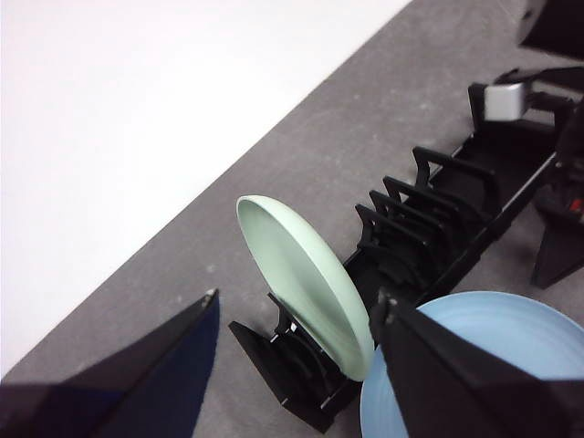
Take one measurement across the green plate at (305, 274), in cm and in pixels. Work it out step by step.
Physical size ≈ 17.9 cm
Edge pixels: (240, 197), (372, 356)
Size in pixels = sqrt((372 - 240)^2 + (356 - 197)^2) = 207 px
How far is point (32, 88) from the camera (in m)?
0.617
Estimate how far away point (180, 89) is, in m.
0.725
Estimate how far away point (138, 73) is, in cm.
68.1
